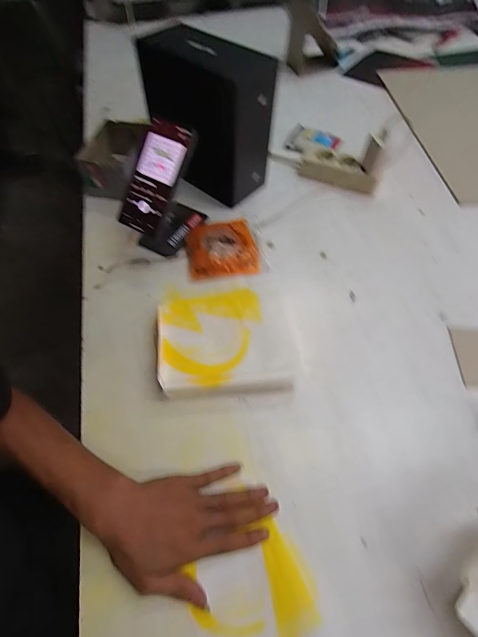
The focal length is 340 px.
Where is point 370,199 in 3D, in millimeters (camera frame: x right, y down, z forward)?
(260, -237, 680)

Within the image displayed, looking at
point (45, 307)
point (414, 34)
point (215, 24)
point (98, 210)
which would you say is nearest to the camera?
point (98, 210)

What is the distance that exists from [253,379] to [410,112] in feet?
2.46

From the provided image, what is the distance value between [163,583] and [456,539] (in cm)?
31.2

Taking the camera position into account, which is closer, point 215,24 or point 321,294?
point 321,294

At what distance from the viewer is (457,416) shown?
1.560 ft

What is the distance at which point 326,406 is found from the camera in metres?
0.47

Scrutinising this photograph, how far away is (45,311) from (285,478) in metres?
1.44

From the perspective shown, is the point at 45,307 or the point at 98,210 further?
the point at 45,307

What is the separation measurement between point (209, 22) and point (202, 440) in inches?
58.56

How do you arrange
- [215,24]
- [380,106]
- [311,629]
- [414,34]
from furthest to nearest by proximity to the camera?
[215,24], [414,34], [380,106], [311,629]

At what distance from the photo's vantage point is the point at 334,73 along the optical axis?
3.135ft

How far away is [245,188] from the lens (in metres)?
0.69

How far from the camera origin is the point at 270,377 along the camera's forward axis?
1.491 feet

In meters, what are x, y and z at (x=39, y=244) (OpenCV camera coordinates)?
(-0.882, -0.327, 1.455)

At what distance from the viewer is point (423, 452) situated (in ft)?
1.47

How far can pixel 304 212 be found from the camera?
0.65 meters

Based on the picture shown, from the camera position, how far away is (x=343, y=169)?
2.255 ft

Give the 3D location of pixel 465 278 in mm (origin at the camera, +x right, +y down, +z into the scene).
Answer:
(377, -69, 589)

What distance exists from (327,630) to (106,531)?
234 millimetres

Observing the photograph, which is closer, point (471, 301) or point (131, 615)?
point (131, 615)

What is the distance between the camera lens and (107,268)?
590mm

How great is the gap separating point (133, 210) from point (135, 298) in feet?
0.46
